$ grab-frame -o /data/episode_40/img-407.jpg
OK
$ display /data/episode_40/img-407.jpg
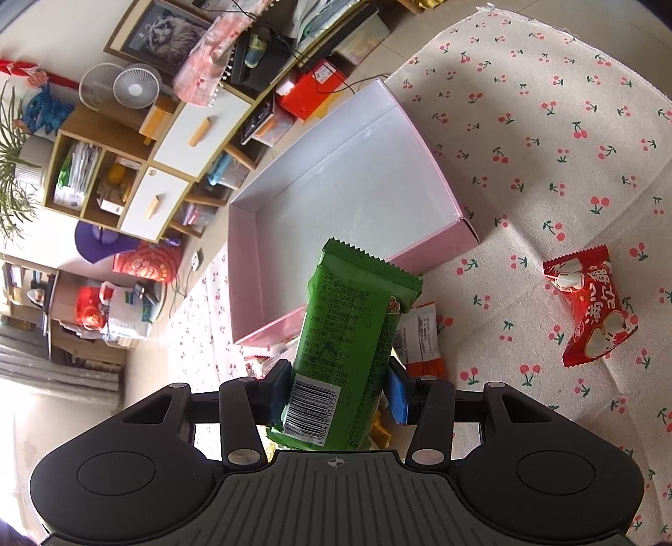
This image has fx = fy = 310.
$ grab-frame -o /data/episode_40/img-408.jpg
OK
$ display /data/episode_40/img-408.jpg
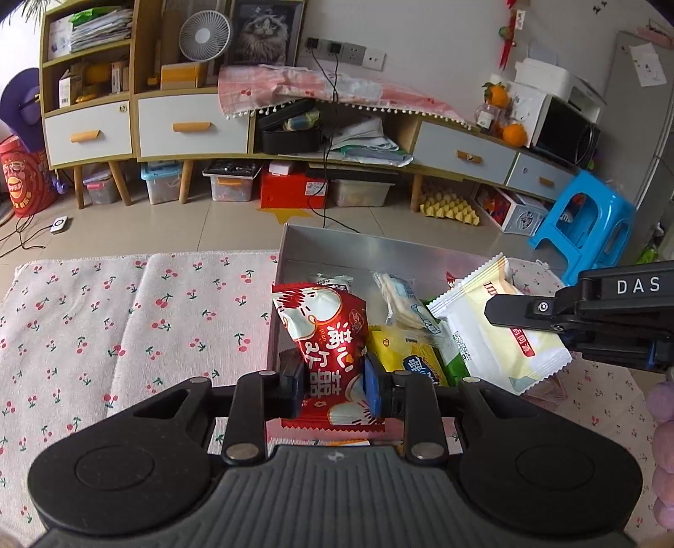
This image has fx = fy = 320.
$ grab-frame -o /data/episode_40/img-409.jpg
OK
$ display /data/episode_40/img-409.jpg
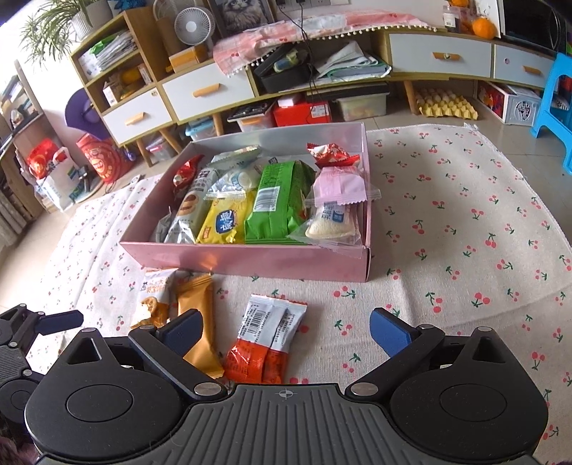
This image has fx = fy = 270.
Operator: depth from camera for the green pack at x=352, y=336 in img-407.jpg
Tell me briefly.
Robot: 11.9 centimetres or so.
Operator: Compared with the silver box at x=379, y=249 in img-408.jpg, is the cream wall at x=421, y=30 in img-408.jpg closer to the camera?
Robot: no
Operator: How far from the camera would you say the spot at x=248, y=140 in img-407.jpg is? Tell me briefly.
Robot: About 108.6 centimetres from the camera.
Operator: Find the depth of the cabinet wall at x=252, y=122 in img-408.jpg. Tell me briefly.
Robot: About 82.4 centimetres.
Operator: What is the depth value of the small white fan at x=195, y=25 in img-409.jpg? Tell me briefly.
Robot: The small white fan at x=195, y=25 in img-409.jpg sits about 75.9 centimetres away.
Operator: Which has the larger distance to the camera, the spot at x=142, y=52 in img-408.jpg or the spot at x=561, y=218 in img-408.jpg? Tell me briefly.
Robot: The farther one is the spot at x=561, y=218 in img-408.jpg.
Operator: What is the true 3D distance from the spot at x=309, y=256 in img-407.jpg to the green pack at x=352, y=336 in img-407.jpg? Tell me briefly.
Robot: I get 21.7 centimetres.
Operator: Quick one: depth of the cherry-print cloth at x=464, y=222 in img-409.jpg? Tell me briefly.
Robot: Approximately 21.7 centimetres.
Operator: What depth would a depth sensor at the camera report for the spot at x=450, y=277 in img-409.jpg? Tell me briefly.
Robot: Depth: 18.9 centimetres.
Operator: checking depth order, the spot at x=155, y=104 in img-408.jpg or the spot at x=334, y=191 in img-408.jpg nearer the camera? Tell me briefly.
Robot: The spot at x=155, y=104 in img-408.jpg is closer to the camera.
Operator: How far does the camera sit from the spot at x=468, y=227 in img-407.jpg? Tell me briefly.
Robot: I'd say 19.2 centimetres.
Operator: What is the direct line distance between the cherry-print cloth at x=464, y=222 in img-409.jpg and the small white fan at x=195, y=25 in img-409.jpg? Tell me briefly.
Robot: Looks like 116.6 centimetres.
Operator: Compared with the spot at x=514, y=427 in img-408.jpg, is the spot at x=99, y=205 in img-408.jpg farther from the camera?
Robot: yes
